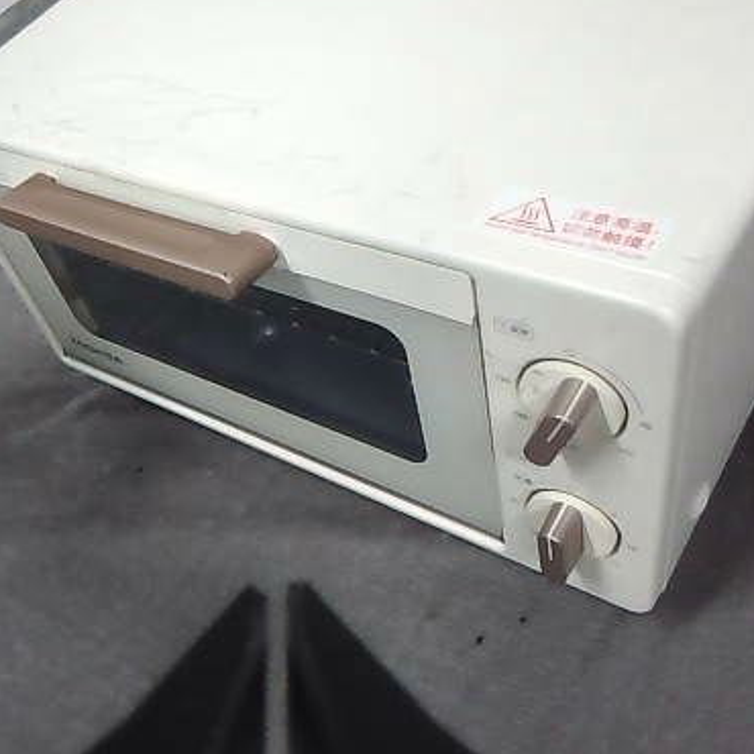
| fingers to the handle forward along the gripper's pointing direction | 229 millimetres |
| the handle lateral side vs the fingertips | left |
